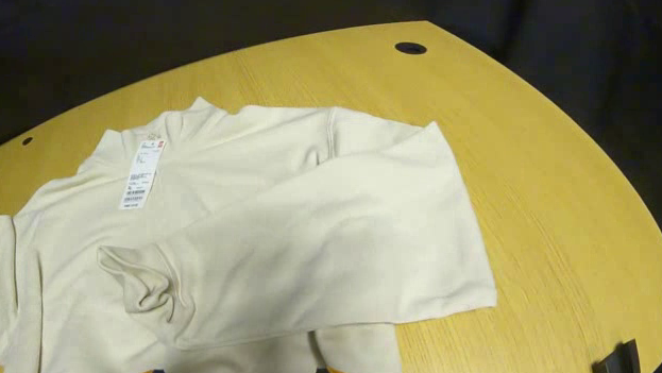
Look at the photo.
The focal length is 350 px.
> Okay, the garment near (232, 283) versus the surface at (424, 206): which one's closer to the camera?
The garment near (232, 283) sits closer.
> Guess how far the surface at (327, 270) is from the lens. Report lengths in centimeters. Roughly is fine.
Estimated at 26 cm.
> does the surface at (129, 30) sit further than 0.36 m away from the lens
yes
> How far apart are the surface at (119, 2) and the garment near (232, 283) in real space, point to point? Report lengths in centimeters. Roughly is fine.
Around 51 cm, point to point.
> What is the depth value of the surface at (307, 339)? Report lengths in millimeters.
The camera is 223 mm from the surface at (307, 339).
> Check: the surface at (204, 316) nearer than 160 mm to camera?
no
